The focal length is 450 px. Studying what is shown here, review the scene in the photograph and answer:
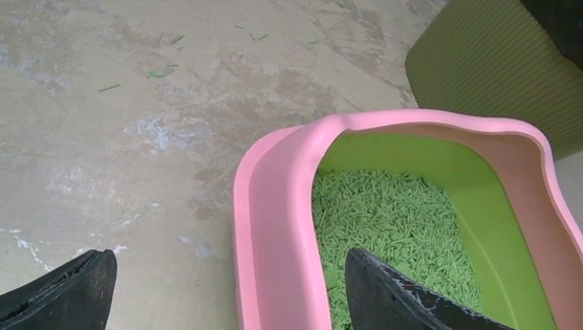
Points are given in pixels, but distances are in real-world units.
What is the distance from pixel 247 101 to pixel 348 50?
15.8 cm

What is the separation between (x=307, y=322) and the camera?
263mm

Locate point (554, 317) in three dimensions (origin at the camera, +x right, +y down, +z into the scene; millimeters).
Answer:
(225, 132, 401)

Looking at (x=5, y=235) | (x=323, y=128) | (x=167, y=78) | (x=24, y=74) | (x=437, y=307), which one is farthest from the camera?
(x=167, y=78)

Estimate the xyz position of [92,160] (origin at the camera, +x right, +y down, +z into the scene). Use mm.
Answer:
(-179, -4, 392)

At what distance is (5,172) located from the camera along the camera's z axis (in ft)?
1.181

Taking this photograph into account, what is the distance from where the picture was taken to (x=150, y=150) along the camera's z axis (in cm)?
41.6

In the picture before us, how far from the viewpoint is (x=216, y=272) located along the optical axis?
39.2cm

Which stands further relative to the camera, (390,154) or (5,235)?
(390,154)

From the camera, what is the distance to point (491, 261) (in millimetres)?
456

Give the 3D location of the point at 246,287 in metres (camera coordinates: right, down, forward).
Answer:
(-0.032, 0.086, 0.313)

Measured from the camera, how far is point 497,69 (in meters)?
0.453

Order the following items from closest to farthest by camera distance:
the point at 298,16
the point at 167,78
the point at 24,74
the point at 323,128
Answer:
the point at 323,128 < the point at 24,74 < the point at 167,78 < the point at 298,16

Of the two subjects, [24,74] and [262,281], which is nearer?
[262,281]

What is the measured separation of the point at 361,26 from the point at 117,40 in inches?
11.82

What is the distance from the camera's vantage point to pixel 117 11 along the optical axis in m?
0.466

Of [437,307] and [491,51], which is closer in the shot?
[437,307]

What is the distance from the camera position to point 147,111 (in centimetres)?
43.1

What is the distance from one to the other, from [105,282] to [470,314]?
0.100 metres

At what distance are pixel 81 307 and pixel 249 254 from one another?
214 millimetres

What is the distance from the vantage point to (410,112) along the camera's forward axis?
0.349 meters

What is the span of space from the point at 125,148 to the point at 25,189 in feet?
0.300

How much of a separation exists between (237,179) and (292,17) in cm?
28.2
